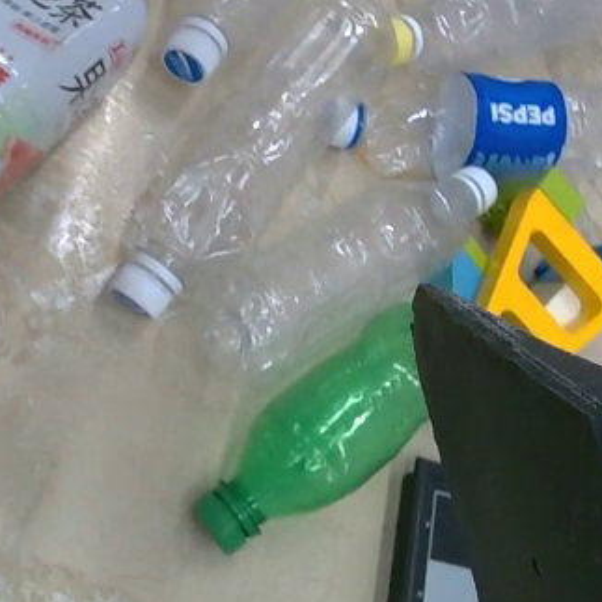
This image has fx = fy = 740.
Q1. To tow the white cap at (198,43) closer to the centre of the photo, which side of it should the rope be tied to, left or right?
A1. Right.

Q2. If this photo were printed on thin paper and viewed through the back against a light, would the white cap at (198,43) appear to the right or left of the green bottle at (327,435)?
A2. Right.

